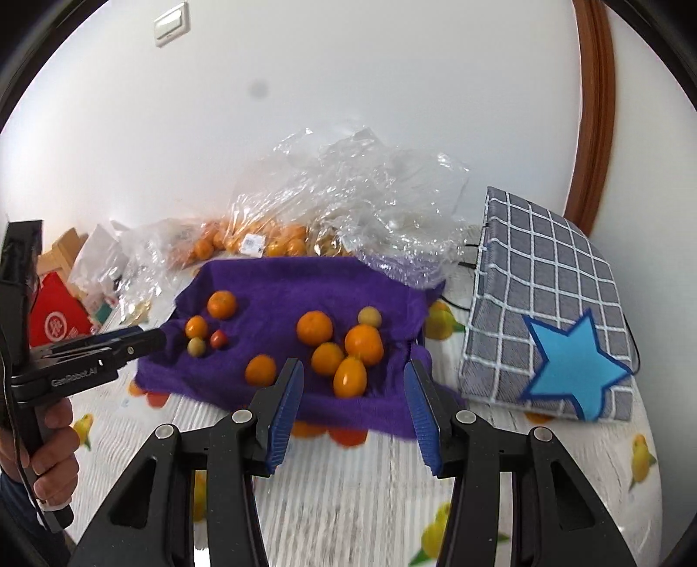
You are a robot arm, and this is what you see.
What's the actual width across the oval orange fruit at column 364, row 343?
0.041 meters
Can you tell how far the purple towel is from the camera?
0.378 meters
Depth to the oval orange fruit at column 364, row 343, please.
0.257 meters
